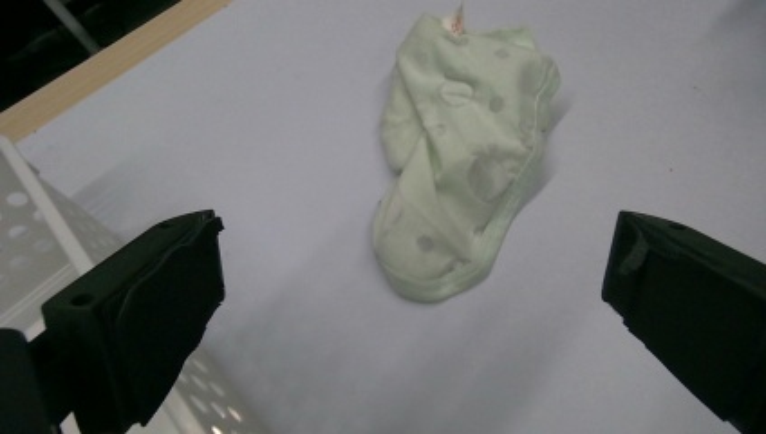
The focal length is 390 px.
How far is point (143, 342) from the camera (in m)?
0.065
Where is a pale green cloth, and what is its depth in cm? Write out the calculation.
Pixel: (474, 82)
Edges: (386, 145), (528, 178)
Span in the image = sqrt((528 - 386)^2 + (178 - 145)^2) = 146 px
Physical span: about 8.8 cm
Depth = focal length * physical span / span in the image = 390 * 8.8 / 146 = 23.5 cm
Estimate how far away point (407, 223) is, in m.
0.207
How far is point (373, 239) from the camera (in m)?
0.215
